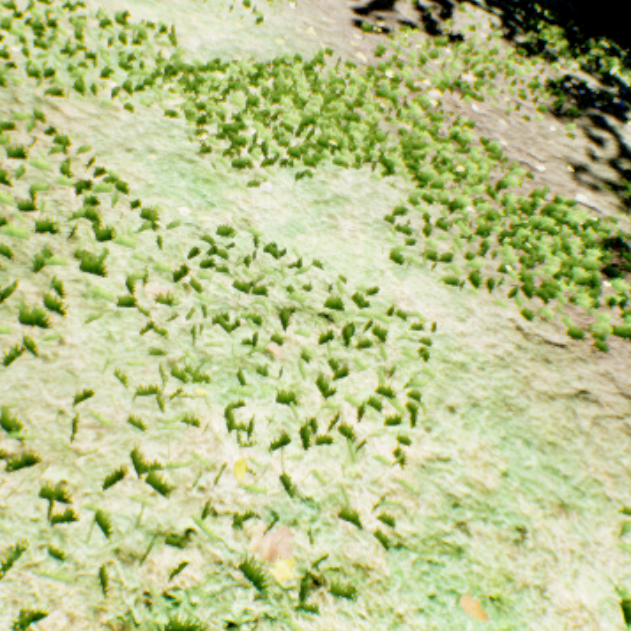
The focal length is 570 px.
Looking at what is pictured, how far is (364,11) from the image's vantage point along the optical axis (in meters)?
6.66

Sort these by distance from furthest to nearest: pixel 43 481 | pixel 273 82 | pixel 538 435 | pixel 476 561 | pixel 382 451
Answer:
pixel 273 82 > pixel 538 435 > pixel 382 451 > pixel 476 561 > pixel 43 481

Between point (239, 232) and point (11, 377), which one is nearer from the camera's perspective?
point (11, 377)

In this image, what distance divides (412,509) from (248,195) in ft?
6.61

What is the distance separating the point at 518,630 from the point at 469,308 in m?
1.61

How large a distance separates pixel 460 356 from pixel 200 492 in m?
1.58

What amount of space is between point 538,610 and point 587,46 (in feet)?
27.7

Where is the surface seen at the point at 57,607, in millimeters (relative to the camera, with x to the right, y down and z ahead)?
(-768, 844, 1744)

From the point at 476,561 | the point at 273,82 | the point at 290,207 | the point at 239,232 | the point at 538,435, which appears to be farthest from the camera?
the point at 273,82

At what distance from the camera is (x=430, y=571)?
229 centimetres

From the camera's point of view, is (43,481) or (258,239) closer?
(43,481)

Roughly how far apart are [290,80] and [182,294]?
258 cm

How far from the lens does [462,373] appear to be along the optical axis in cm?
302

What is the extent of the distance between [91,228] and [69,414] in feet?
3.01

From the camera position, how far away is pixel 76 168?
3065 mm

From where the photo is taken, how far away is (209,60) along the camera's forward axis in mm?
4262

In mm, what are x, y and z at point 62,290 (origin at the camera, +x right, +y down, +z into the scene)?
(-1128, -120, 2446)

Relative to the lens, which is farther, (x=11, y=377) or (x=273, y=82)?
(x=273, y=82)

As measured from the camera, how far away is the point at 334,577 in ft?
6.89

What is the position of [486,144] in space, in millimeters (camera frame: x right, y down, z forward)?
(1487, -1524, 4906)

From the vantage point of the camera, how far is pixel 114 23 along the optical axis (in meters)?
4.22

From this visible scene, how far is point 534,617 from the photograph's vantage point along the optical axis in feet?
7.64

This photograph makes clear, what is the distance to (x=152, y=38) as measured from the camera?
4306mm
